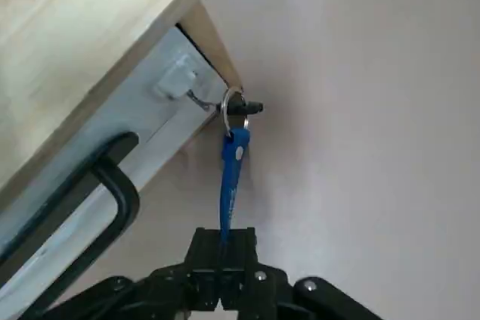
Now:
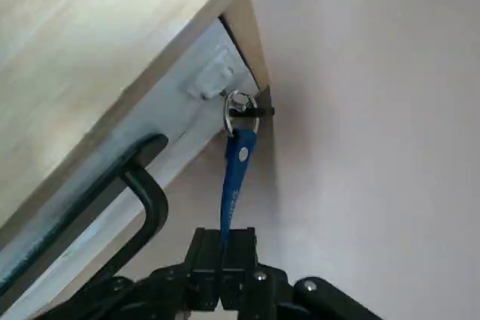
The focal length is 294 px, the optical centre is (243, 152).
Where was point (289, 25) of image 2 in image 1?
[261, 29]
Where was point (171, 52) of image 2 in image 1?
[131, 57]
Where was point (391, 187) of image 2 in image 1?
[360, 182]
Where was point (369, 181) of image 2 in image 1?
[338, 176]
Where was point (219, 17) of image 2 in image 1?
[176, 25]
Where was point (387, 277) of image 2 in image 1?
[357, 267]
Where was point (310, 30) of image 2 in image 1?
[281, 35]
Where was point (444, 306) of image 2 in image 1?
[409, 293]
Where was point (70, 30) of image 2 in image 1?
[39, 37]
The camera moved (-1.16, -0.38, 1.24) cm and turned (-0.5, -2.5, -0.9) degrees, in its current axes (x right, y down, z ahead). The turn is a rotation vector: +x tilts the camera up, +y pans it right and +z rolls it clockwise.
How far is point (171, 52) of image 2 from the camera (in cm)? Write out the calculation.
Match in image 1: (131, 57)
Lens distortion: small
With the camera's turn undone = (131, 57) rotated by (0.5, 2.5, 0.9) degrees = (147, 54)
Shift in x = 147 - 171 = -24 px
Pixels from centre = 147 - 243 = -96 px
Depth = (focal length · move right - pixels from centre · move ahead) / shift = (294 · (-1.16) - (-96) · 1.24) / (-24) = (-341.04 - (-119.04)) / (-24) = -222 / (-24) = 9.2 cm
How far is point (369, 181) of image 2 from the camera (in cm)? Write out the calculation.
Match in image 1: (338, 176)
Lens distortion: small
With the camera's turn undone = (338, 176) rotated by (0.5, 2.5, 0.9) degrees = (352, 175)
Shift in x = 352 - 369 = -17 px
Pixels from centre = 352 - 243 = 109 px
Depth = (focal length · move right - pixels from centre · move ahead) / shift = (294 · (-1.16) - 109 · 1.24) / (-17) = (-341.04 - 135.16) / (-17) = -476.2 / (-17) = 28.0 cm
